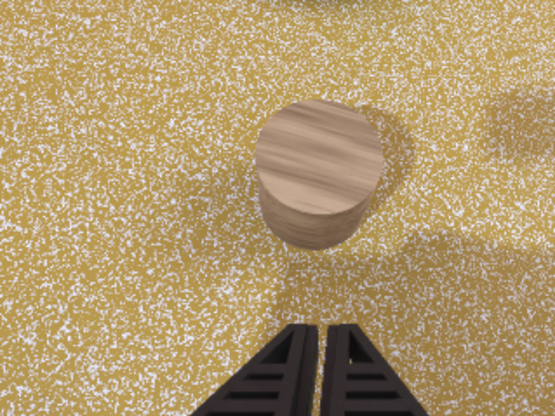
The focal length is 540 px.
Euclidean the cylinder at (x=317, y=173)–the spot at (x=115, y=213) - 9.2 cm
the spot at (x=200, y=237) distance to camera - 23.3 cm
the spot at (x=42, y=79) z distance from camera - 26.1 cm
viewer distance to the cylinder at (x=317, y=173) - 19.5 cm
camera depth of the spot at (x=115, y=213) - 23.8 cm
